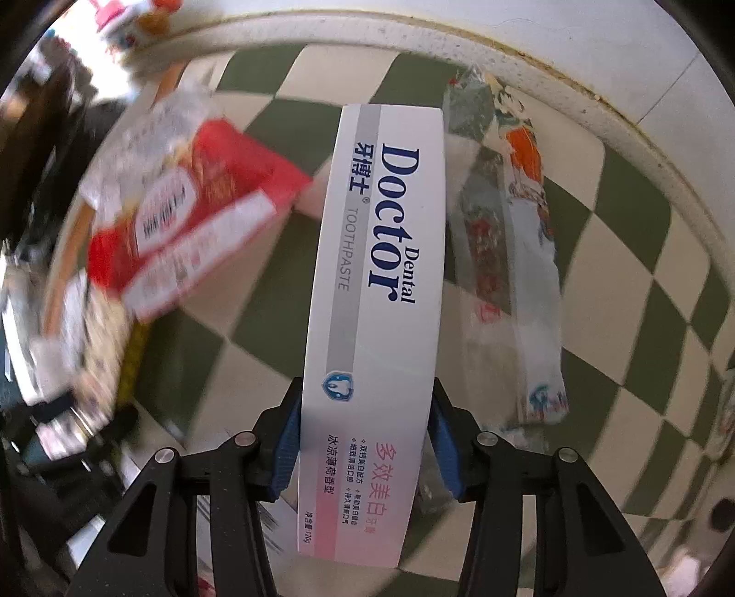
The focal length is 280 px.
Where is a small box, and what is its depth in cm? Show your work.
Pixel: (376, 295)
Opposite edges: (308, 328), (437, 340)
Size in pixels = sqrt((437 - 308)^2 + (340 - 328)^2) = 130 px
True size: about 4.4 cm
Depth = focal length * true size / size in pixels = 280 * 4.4 / 130 = 9.5 cm
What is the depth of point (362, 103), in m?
0.141
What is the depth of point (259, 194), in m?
0.136
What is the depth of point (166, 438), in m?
0.136
